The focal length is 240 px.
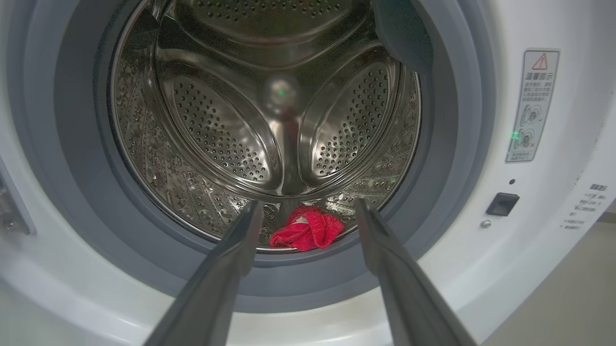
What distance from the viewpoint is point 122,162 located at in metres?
0.227

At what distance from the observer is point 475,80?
0.473ft

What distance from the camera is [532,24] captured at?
0.131m

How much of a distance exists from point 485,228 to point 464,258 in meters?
0.040

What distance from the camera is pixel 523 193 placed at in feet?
0.633

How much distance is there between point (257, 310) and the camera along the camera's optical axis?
0.247m

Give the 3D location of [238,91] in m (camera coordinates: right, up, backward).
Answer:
(-0.134, 0.151, -0.466)

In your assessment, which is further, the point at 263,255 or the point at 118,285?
the point at 263,255

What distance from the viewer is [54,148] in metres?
0.150

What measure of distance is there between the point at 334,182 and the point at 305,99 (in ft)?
0.681

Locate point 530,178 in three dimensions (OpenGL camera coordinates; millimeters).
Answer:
(185, -9, -186)

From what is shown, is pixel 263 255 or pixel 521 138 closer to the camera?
pixel 521 138

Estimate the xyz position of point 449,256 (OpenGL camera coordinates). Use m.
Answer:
(0.139, -0.088, -0.225)

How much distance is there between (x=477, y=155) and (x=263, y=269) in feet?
0.794

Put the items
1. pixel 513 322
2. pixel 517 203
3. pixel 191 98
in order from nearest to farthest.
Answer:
pixel 517 203
pixel 513 322
pixel 191 98

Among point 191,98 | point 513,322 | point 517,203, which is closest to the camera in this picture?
point 517,203

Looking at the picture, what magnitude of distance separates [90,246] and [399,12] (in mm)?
306

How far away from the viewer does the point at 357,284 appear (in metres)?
0.235

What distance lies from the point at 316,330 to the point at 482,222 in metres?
0.213

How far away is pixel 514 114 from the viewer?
0.523 ft

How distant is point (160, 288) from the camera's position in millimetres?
221

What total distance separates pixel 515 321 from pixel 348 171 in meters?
0.372
